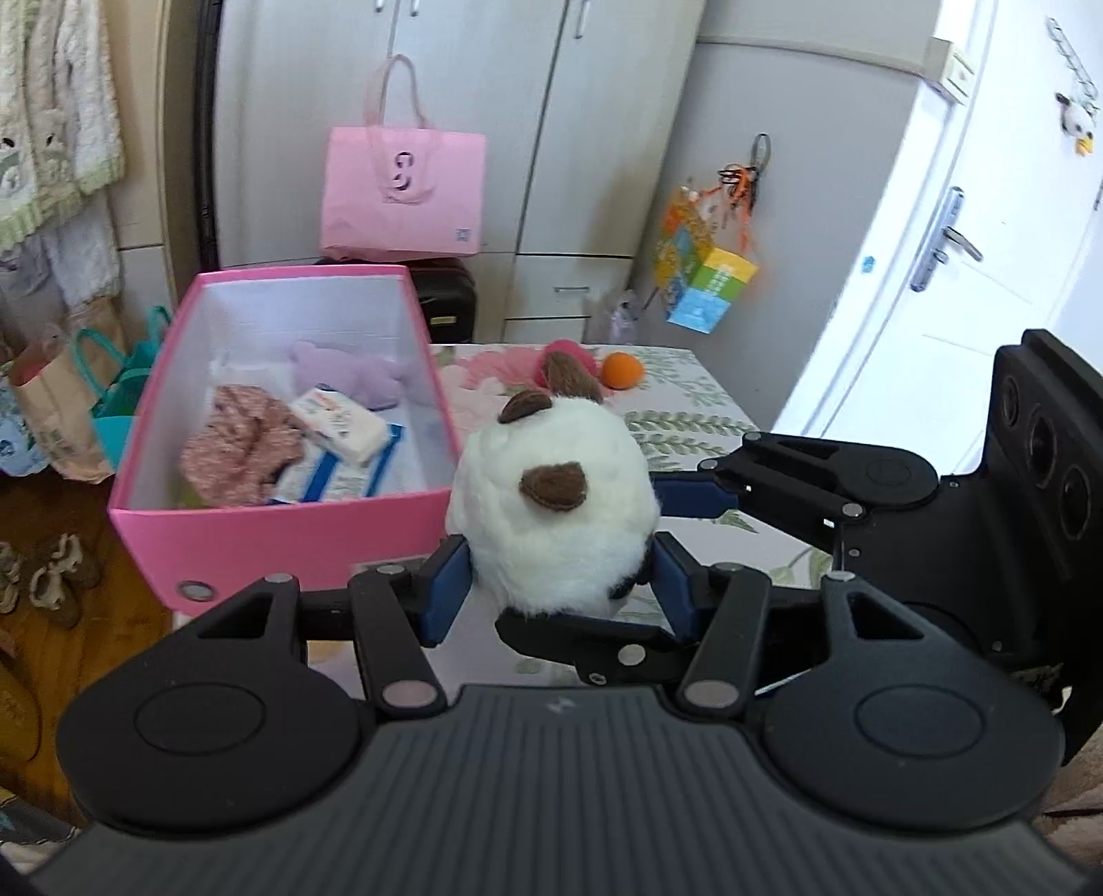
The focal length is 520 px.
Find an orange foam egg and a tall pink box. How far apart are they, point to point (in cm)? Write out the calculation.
Orange foam egg: at (622, 371), depth ≈ 55.4 cm
Tall pink box: at (235, 328), depth ≈ 42.0 cm
Difference across the image ≈ 38.1 cm
Depth difference = 55.4 - 42.0 = 13.4 cm
Distance = sqrt(difference across the image^2 + depth difference^2) = sqrt(38.1^2 + 13.4^2) = 40.4 cm
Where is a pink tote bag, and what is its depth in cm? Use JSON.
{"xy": [404, 191], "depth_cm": 88.4}
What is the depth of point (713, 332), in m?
1.072
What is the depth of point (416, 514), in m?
0.260
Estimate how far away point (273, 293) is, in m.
0.416
